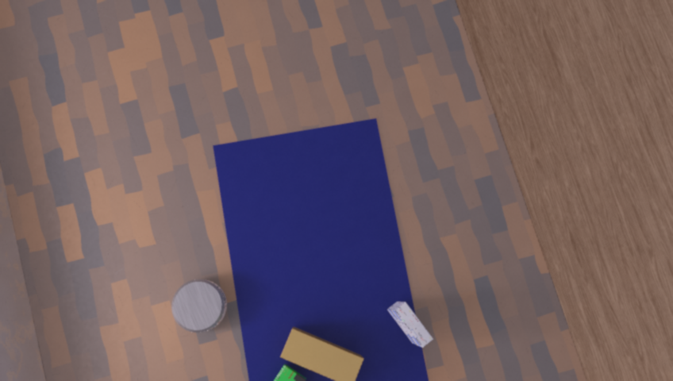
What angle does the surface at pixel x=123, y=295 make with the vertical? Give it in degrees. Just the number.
90
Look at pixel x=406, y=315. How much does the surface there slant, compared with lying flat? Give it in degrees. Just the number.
0
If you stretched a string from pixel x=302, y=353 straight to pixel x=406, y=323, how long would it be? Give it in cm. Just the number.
16.9
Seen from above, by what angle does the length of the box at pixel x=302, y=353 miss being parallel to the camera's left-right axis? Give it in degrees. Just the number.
22
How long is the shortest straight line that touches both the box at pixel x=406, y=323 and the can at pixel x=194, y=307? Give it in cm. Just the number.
26.8
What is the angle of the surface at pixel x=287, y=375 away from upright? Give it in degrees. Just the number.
89
